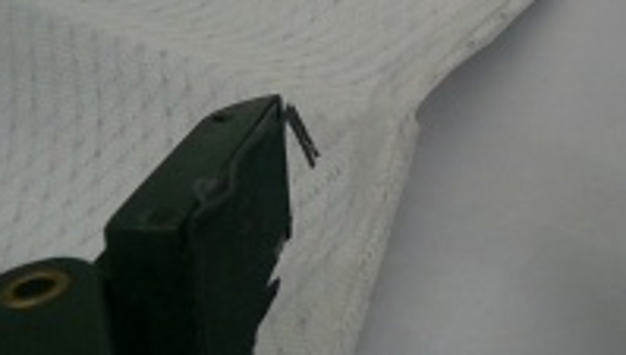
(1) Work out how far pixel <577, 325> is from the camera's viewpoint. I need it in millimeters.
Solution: 134 mm.
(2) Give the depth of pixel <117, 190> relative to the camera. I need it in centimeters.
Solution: 17.6 cm.
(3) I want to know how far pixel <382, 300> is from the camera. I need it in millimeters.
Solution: 149 mm.
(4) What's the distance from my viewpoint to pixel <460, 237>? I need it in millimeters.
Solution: 149 mm.
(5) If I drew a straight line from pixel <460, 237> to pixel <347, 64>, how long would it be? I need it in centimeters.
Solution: 5.3 cm.
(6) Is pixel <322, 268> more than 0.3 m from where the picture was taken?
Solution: No.
